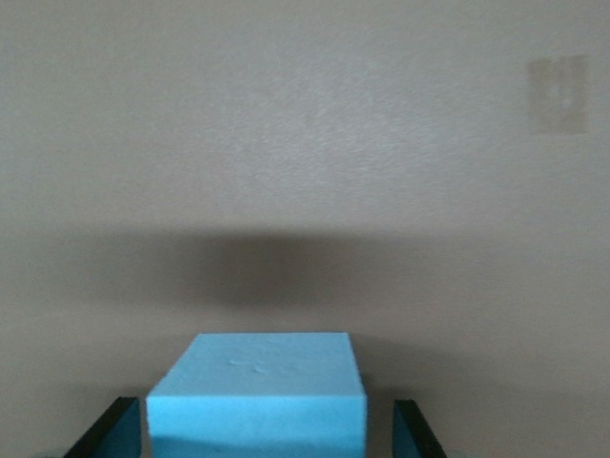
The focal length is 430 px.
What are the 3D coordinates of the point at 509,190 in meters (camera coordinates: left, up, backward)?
(-0.073, 0.014, -0.156)

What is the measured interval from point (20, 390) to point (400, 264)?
0.16m

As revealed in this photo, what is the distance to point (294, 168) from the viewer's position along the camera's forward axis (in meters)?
0.15

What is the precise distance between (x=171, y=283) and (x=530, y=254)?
5.25 inches

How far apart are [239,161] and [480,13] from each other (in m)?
0.10

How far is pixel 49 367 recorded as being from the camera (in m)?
0.16

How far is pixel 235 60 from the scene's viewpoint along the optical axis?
15.1 cm

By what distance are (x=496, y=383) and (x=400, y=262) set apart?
0.200ft

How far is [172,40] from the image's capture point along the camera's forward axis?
15.0cm

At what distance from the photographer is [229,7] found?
0.15 meters

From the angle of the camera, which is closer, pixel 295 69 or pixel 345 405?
pixel 345 405

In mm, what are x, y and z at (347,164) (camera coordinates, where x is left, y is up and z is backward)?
(-15, 23, -155)

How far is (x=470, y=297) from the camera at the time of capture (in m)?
0.16

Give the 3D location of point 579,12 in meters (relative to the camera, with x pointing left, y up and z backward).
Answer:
(-0.093, 0.073, -0.150)

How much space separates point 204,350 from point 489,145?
124 mm

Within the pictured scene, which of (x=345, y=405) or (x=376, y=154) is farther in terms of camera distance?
(x=376, y=154)

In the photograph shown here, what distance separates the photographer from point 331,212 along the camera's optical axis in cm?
15.7

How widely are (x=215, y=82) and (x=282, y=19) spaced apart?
0.103 ft

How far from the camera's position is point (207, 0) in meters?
0.15

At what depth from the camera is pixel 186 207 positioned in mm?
157
